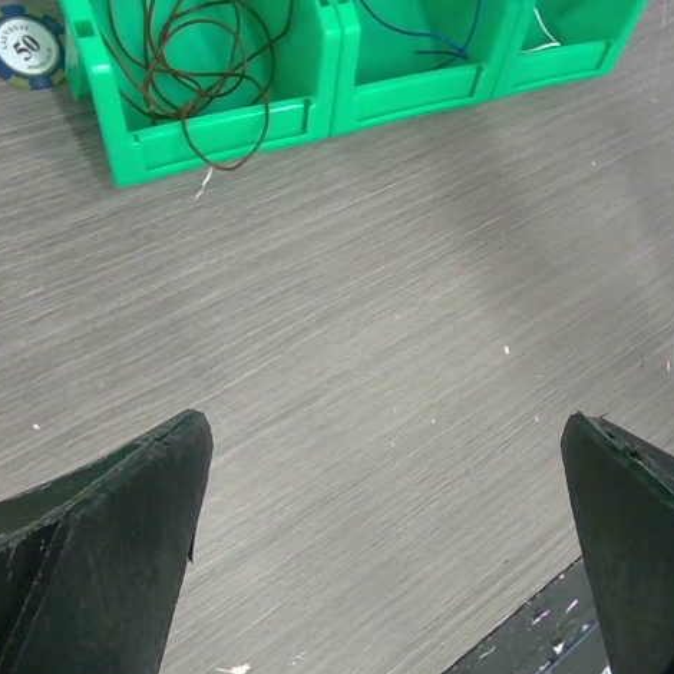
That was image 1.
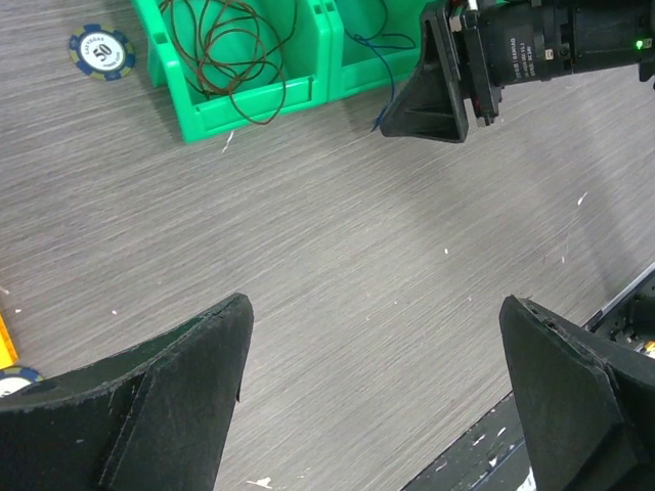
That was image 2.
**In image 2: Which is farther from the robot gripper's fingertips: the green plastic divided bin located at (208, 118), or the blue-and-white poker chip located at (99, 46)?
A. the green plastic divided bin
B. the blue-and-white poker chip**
B

